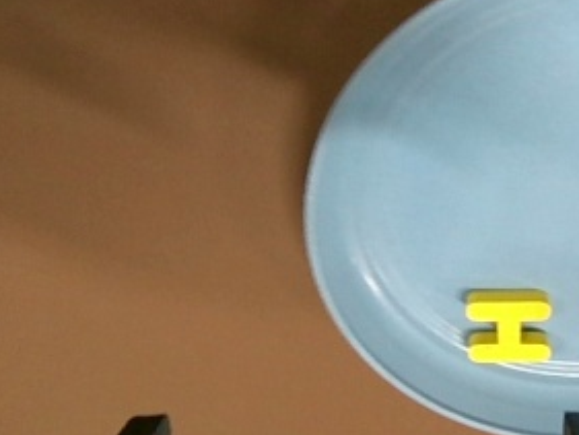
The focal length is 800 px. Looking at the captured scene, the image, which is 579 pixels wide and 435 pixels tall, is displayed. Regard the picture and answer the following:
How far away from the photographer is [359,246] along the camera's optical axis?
0.940 ft

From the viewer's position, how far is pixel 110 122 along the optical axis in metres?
0.290

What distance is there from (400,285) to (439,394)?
0.155 ft

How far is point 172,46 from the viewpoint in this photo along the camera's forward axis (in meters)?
0.268

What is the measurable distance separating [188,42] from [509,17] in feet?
0.345

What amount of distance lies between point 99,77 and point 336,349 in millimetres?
141

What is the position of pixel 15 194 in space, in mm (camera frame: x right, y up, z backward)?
(-100, 9, -316)

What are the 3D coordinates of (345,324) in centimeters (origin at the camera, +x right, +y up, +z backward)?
(2.1, -3.8, -29.1)

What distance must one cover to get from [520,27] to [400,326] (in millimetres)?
124

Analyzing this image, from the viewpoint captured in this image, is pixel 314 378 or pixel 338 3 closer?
pixel 338 3

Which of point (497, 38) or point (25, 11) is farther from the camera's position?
point (25, 11)

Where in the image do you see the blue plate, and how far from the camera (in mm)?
[437,128], 260 mm

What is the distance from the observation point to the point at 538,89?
0.245 meters

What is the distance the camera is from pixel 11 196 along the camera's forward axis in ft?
1.039

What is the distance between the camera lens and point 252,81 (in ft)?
0.886

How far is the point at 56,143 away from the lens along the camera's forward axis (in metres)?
0.299

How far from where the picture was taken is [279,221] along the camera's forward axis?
11.82 inches

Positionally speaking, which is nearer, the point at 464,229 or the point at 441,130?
the point at 441,130
